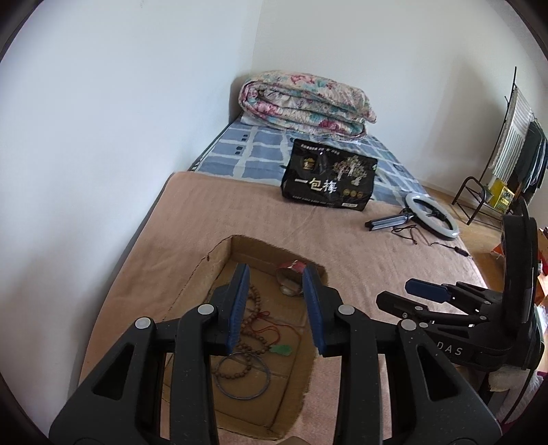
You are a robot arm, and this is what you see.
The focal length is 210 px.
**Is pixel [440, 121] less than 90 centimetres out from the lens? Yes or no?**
No.

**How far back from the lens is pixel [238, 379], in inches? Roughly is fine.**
Maybe 8 inches.

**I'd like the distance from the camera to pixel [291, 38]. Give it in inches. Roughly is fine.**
Roughly 42 inches from the viewpoint.

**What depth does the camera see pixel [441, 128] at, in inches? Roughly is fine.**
I'd estimate 53 inches.

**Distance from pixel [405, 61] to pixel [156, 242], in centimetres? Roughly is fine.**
They're about 189 centimetres apart.

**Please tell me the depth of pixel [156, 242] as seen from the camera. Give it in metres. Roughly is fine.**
0.35 metres or so.

